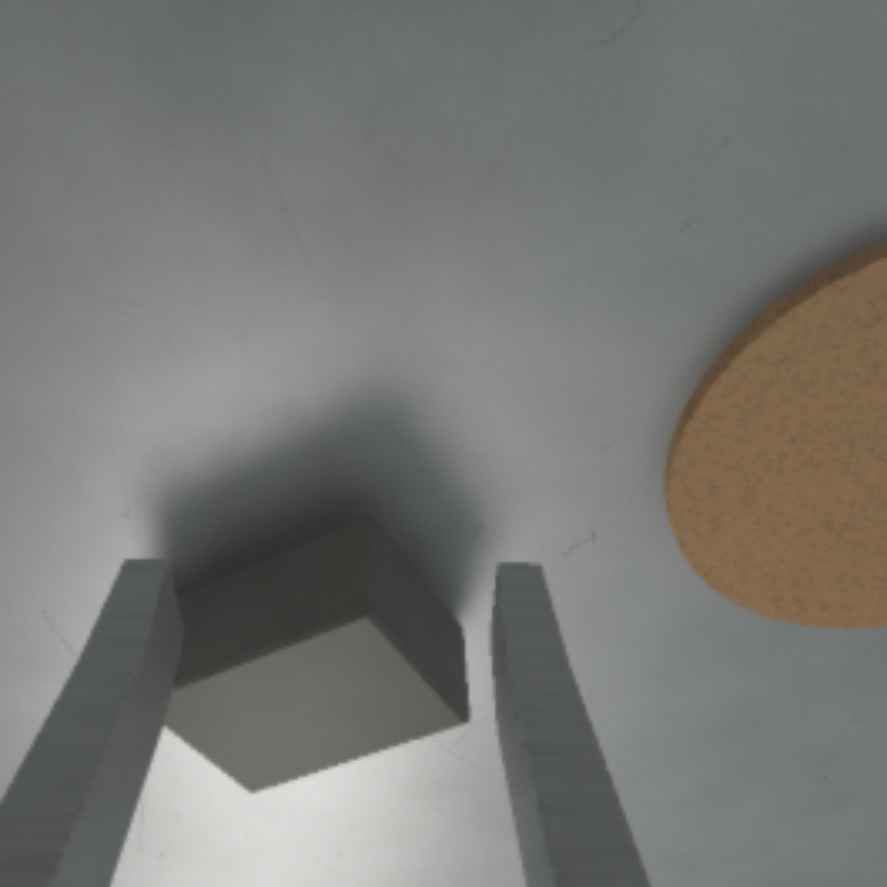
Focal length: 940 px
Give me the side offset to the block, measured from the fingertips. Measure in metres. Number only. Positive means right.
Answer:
-0.007
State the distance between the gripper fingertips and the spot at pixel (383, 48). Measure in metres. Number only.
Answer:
0.078
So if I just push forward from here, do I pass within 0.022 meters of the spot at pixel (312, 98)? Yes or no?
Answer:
no
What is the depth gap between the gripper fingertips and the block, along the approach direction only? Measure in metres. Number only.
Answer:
0.019
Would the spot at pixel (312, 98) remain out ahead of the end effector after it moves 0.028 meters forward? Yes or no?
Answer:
yes
